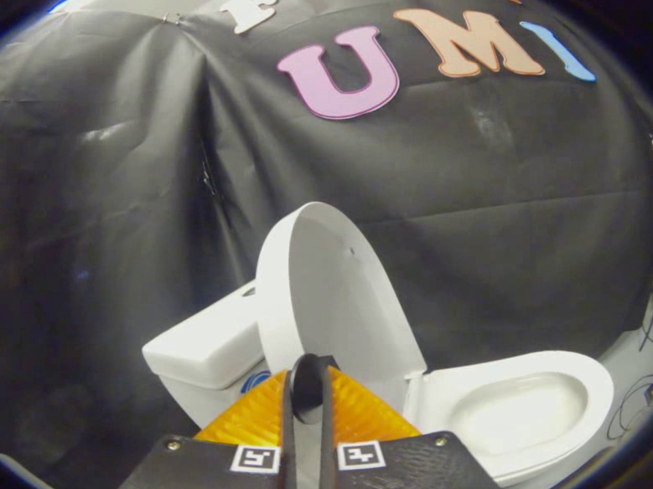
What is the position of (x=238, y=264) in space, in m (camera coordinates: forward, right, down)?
(0.592, -0.197, 0.049)

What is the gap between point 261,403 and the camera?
0.093m

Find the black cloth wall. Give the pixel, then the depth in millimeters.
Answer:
(101, 208), 389 millimeters

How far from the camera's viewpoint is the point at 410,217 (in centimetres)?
67.0

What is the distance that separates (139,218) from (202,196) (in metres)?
0.176

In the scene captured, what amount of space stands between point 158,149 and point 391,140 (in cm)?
55.1

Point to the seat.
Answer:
[591,383]

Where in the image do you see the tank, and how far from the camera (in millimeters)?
(205, 347), 163 millimeters

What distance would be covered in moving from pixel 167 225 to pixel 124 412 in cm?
43.3

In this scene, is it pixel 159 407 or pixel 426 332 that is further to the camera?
pixel 426 332

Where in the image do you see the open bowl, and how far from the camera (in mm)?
(510, 412), 321 mm

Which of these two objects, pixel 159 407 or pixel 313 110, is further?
pixel 313 110

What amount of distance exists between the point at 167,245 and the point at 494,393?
2.271ft

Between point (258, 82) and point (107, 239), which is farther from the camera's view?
point (258, 82)

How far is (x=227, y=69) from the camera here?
70.1 centimetres

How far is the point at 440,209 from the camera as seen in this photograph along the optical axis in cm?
63.9

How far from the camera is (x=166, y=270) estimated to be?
1.462ft

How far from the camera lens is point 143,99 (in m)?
0.456

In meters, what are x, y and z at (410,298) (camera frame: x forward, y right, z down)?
(0.713, 0.231, 0.165)

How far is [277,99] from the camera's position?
0.706m

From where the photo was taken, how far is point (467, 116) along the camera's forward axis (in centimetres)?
55.7
